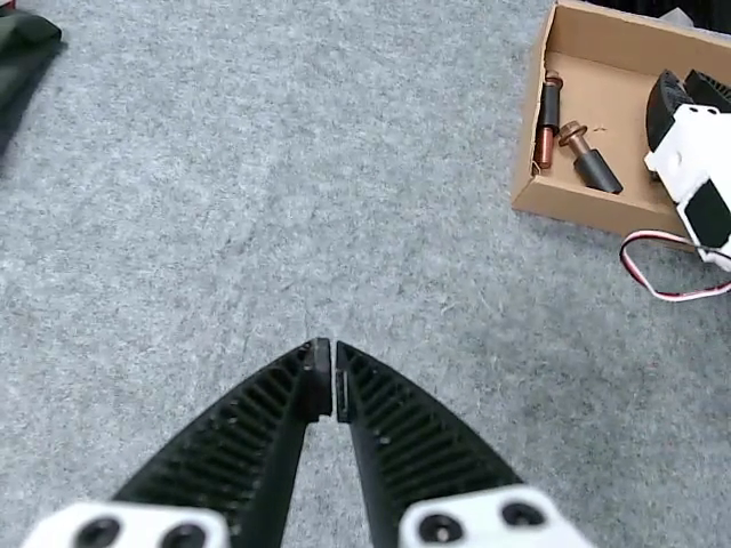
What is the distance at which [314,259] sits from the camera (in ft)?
1.089

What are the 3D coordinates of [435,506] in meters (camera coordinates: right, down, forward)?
(0.012, 0.035, 0.077)

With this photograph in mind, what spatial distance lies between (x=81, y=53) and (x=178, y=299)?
0.207 m

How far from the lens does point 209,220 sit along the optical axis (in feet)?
1.111

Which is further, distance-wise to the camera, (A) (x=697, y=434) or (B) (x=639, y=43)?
(B) (x=639, y=43)

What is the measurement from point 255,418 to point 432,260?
0.244m

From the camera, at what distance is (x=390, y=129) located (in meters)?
0.365

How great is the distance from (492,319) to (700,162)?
139 millimetres

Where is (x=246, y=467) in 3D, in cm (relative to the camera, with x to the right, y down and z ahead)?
(-1.8, 3.4, 8.9)

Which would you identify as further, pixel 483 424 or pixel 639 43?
pixel 639 43

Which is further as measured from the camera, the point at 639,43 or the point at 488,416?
the point at 639,43

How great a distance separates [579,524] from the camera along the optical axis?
285mm

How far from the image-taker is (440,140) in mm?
362

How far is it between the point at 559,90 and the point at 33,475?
1.337ft

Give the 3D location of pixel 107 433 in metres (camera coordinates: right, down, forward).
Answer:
(-0.136, 0.092, 0.290)

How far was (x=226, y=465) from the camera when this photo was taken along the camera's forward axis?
8.9 cm

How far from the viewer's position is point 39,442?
0.940 ft

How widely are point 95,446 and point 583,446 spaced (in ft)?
0.900

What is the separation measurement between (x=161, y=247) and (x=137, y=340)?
61 millimetres

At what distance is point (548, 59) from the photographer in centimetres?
39.2

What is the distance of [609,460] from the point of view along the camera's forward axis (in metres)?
0.296
